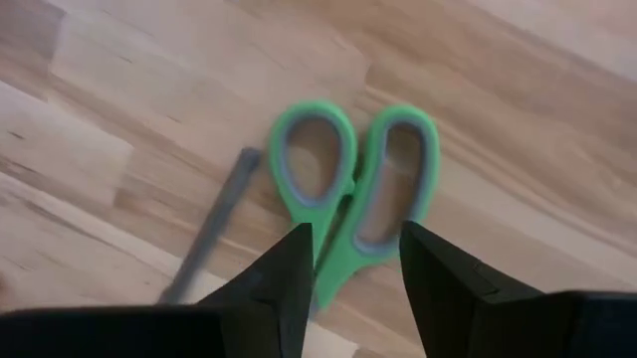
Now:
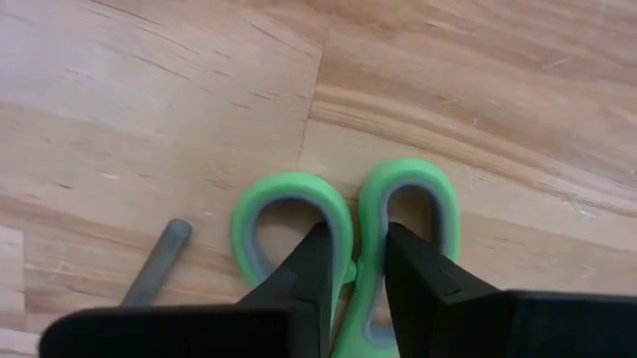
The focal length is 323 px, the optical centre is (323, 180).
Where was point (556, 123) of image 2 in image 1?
[528, 146]
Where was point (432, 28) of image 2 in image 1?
[453, 68]
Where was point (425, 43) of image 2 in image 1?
[447, 76]
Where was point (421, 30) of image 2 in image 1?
[446, 68]
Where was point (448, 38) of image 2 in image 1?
[462, 76]
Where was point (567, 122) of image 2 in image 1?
[536, 147]
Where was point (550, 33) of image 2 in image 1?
[530, 86]
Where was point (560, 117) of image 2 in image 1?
[531, 142]
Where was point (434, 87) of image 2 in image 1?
[448, 104]
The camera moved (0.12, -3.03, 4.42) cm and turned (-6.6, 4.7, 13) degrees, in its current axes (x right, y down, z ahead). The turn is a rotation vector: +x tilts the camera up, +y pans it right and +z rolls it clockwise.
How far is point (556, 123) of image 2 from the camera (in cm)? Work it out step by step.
In image 1: (528, 146)
Lens distortion: small
Without the rotation = (528, 146) rotated by (6.6, -4.7, -13) degrees = (481, 69)
Parallax in x = 481 - 556 = -75 px
Pixels from centre = 481 - 323 = 158 px
Depth = (focal length * move right - pixels from centre * move ahead) / parallax = (323 * 0.12 - 158 * 4.42) / (-75) = (38.76 - 698.36) / (-75) = -659.6 / (-75) = 8.8 cm
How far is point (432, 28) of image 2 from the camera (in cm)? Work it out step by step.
In image 1: (453, 68)
Lens distortion: small
Without the rotation = (453, 68) rotated by (6.6, -4.7, -13) degrees = (396, 4)
Parallax in x = 396 - 432 = -36 px
Pixels from centre = 396 - 323 = 73 px
Depth = (focal length * move right - pixels from centre * move ahead) / parallax = (323 * 0.12 - 73 * 4.42) / (-36) = (38.76 - 322.66) / (-36) = -283.9 / (-36) = 7.9 cm
